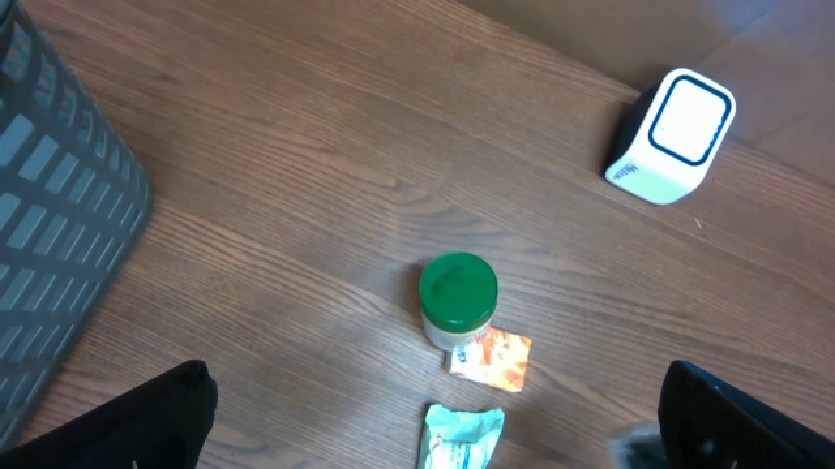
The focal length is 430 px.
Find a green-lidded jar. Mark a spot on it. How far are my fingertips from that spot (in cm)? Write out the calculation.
Where the fingertips would meet: pixel (414, 385), depth: about 9.5 cm
Green-lidded jar: pixel (459, 282), depth: about 35.5 cm
Ahead = object depth - fingertip depth = 35.5 - 9.5 = 26.0 cm
Right of the fingertips: about 3.5 cm
Down from the fingertips: about 0.5 cm
Straight-line distance = sqrt(ahead^2 + right^2 + down^2) = sqrt(26.0^2 + 3.5^2 + 0.5^2) = 26.2 cm
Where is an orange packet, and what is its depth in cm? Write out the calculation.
Pixel: (488, 362)
Edges: (460, 347), (526, 366)
Apparent size = sqrt((526 - 460)^2 + (366 - 347)^2) = 69 px
Physical size: about 6.8 cm
Depth = focal length * physical size / apparent size = 430 * 6.8 / 69 = 42.4 cm
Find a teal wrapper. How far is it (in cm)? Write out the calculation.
Pixel: (462, 434)
Edges: (423, 435), (496, 442)
Apparent size = sqrt((496 - 423)^2 + (442 - 435)^2) = 73 px
Physical size: about 6.6 cm
Depth = focal length * physical size / apparent size = 430 * 6.6 / 73 = 38.9 cm
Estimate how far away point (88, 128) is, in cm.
25.9
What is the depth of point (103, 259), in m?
0.338
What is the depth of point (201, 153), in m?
0.431
